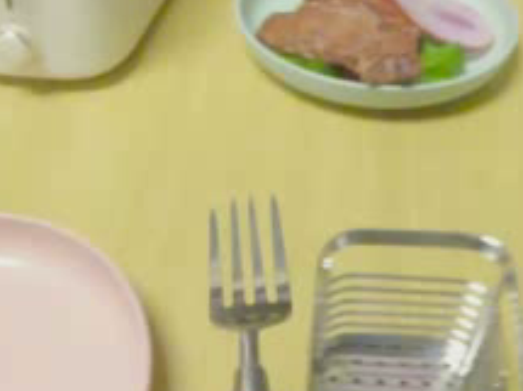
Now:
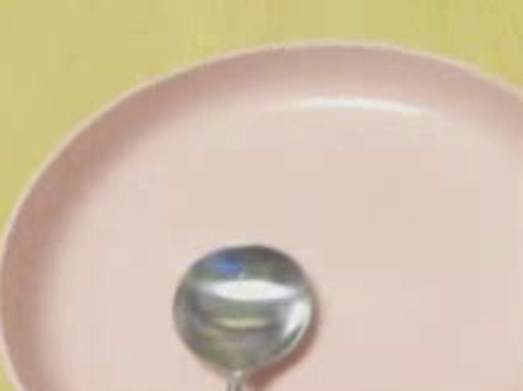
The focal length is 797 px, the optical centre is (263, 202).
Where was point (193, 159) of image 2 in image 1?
out of view
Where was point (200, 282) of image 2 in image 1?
out of view
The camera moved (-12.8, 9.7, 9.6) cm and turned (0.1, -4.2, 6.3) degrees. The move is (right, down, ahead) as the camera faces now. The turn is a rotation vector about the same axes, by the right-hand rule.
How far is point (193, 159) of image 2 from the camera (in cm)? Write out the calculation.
In image 1: out of view, so can't triangulate
Depth ≈ 31.5 cm
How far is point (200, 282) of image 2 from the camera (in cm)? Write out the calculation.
In image 1: out of view, so can't triangulate
Depth ≈ 26.0 cm
